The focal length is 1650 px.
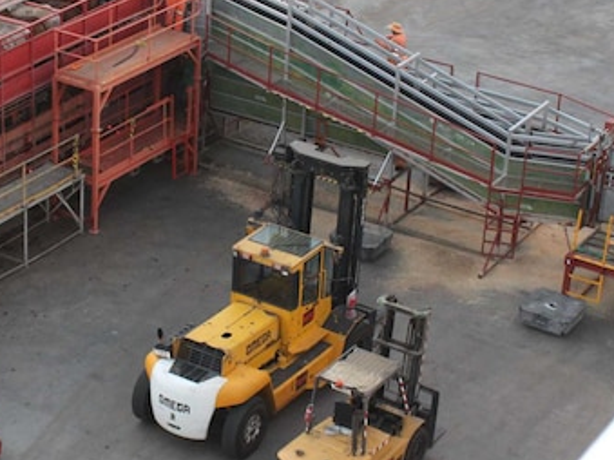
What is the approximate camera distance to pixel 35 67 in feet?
87.2

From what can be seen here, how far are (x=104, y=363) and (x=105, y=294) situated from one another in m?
2.09

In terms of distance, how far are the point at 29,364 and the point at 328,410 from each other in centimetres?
439

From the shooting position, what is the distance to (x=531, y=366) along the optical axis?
2464 centimetres

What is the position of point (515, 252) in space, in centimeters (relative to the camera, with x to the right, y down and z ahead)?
(351, 38, 2810)

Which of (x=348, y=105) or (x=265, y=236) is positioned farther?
(x=348, y=105)

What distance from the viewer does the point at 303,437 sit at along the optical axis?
20754 mm

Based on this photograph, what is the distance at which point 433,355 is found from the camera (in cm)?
2472

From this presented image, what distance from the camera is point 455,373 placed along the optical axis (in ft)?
79.7

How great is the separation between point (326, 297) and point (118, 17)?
8.16 meters

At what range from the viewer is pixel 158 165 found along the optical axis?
99.5 feet

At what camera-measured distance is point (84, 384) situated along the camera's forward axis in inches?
920

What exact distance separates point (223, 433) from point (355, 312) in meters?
2.95

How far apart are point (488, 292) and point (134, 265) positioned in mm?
5723

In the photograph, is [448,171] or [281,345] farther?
[448,171]

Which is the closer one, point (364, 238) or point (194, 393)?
point (194, 393)

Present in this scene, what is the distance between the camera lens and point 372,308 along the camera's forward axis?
2409 centimetres

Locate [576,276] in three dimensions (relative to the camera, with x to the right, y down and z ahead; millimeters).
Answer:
(4446, 761, 27533)

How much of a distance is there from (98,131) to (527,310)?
24.5 feet

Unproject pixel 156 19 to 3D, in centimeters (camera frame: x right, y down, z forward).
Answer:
(-269, -377, 2930)

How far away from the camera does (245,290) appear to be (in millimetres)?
22486
